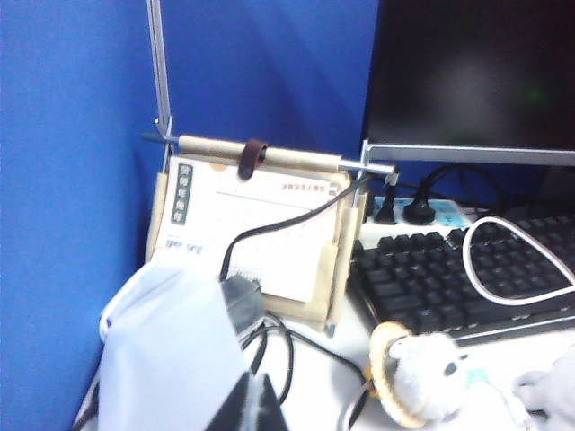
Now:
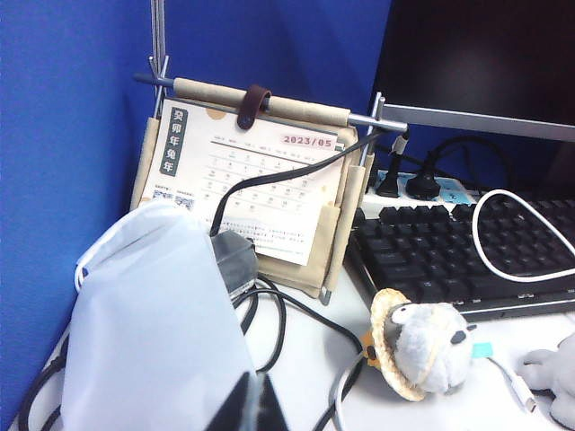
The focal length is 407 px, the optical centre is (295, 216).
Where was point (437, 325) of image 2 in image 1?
[430, 359]
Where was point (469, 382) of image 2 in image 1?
[466, 406]
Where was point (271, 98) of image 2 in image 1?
[268, 149]
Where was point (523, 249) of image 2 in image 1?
[516, 270]
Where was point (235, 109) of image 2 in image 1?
[236, 162]
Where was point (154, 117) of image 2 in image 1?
[162, 172]
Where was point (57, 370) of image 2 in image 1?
[89, 419]
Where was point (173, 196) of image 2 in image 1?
[184, 244]
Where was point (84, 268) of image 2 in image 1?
[108, 319]
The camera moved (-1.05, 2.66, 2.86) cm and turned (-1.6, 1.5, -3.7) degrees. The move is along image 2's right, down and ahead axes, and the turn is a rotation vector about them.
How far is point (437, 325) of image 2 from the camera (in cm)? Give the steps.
In image 1: (430, 359)
Lens distortion: small
With the camera's turn undone = (430, 359) rotated by (1.6, -1.5, 3.7) degrees = (408, 353)
Disparity in x = 408 − 437 = -29 px
Pixels from centre = 408 − 295 = 113 px
Depth = (focal length × move right − pixels from centre × move ahead) / disparity = (407 × (-1.05) − 113 × 2.86) / (-29) = (-427.35 − 323.18) / (-29) = -750.53 / (-29) = 25.9 cm
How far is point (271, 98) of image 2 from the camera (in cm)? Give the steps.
In image 1: (268, 149)
Lens distortion: small
With the camera's turn undone = (268, 149) rotated by (1.6, -1.5, 3.7) degrees = (262, 135)
Disparity in y = 135 − 98 = 37 px
Pixels from centre = 135 − 216 = -81 px
Depth = (focal length × move down − pixels from centre × move ahead) / disparity = (407 × 2.66 − (-81) × 2.86) / 37 = (1082.62 − (-231.66)) / 37 = 1314.28 / 37 = 35.5 cm
